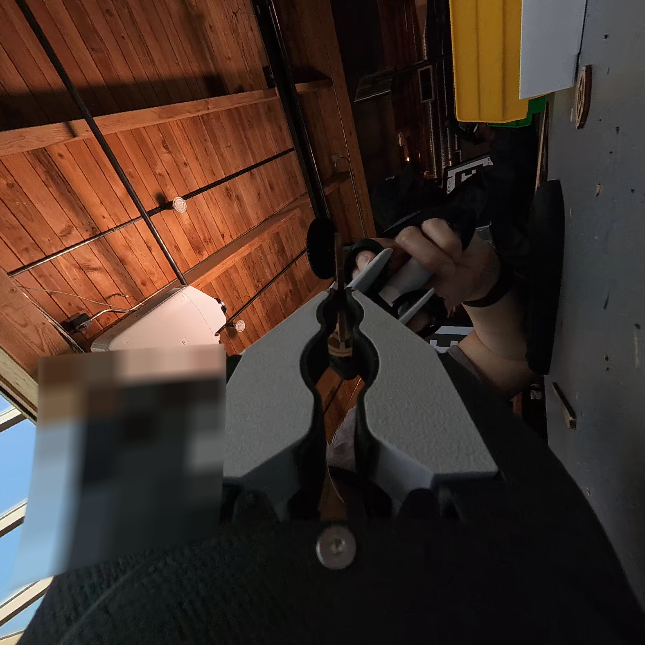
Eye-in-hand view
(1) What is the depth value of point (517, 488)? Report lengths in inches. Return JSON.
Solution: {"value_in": 2.4}
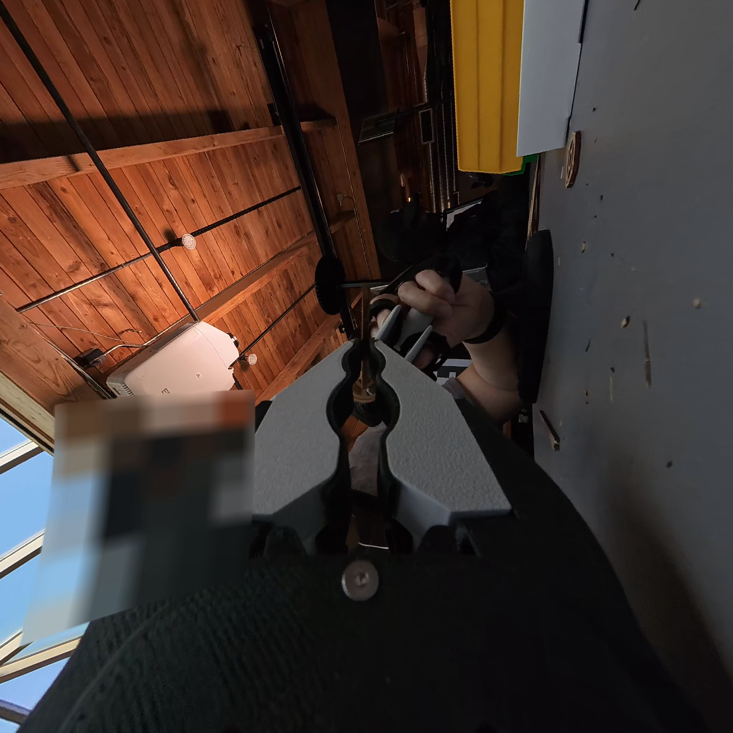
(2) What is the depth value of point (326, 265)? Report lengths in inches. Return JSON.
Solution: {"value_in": 82.2}
